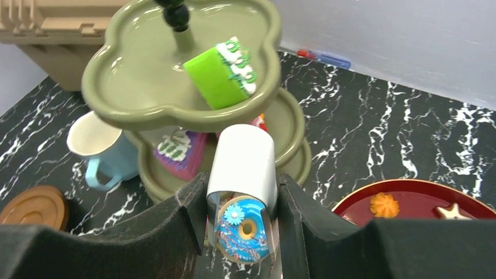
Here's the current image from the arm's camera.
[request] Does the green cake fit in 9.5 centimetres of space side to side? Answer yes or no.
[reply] Yes.
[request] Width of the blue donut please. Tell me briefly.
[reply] Best guess: 2 centimetres.
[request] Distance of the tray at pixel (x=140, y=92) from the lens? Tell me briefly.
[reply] Roughly 25 centimetres from the viewpoint.
